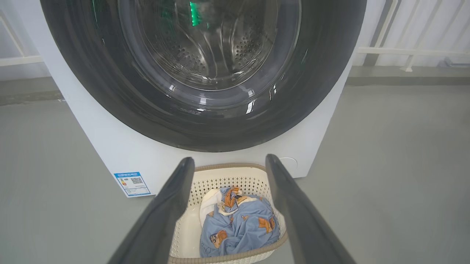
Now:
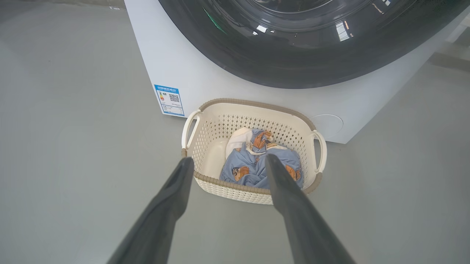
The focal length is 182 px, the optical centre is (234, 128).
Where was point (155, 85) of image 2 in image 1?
[115, 174]
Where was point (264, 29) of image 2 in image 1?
[203, 110]
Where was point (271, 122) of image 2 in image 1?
[235, 178]
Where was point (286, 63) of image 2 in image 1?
[230, 131]
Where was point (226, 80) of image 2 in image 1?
[184, 153]
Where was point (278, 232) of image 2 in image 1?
out of view
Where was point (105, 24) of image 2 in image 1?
[54, 117]
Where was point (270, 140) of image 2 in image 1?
[240, 194]
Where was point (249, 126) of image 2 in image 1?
[217, 186]
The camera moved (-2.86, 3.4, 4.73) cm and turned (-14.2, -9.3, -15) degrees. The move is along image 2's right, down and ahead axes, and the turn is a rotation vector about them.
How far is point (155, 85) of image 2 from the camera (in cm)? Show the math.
Same point in image 1: (115, 174)
Lens distortion: small
Without the rotation = (115, 174) rotated by (14.2, 9.3, 15) degrees = (153, 101)
Parallax in y = 101 − 85 = 16 px
Pixels from centre = 101 − 128 = -27 px
Depth = (focal length × move down − pixels from centre × move ahead) / parallax = (182 × 3.4 − (-27) × 4.73) / 16 = (618.8 − (-127.71)) / 16 = 746.51 / 16 = 46.7 cm
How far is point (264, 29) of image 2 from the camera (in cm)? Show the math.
Same point in image 1: (203, 110)
Lens distortion: small
Without the rotation = (203, 110) rotated by (14.2, 9.3, 15) degrees = (244, 59)
Parallax in y = 59 − 29 = 30 px
Pixels from centre = 59 − 128 = -69 px
Depth = (focal length × move down − pixels from centre × move ahead) / parallax = (182 × 3.4 − (-69) × 4.73) / 30 = (618.8 − (-326.37)) / 30 = 945.17 / 30 = 31.5 cm
